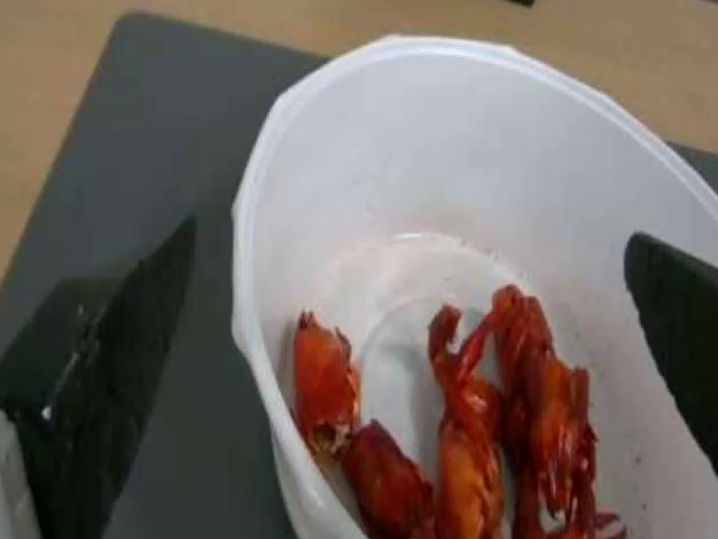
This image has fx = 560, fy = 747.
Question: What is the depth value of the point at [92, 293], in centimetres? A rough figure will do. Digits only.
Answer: 10

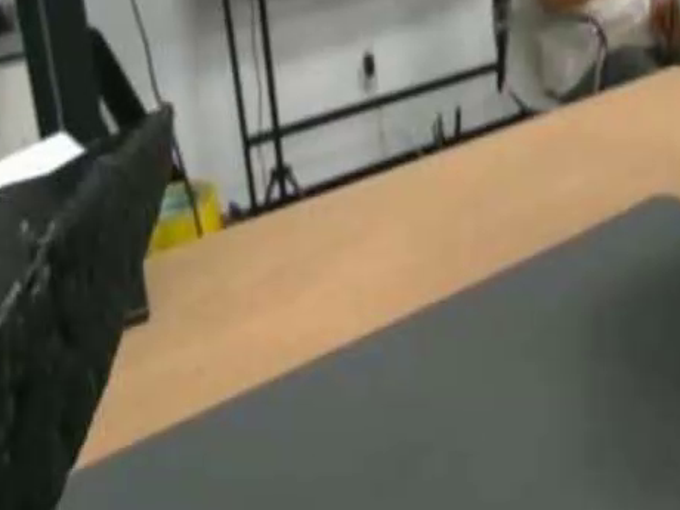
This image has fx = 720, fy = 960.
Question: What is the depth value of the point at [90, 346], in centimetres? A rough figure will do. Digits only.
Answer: 11

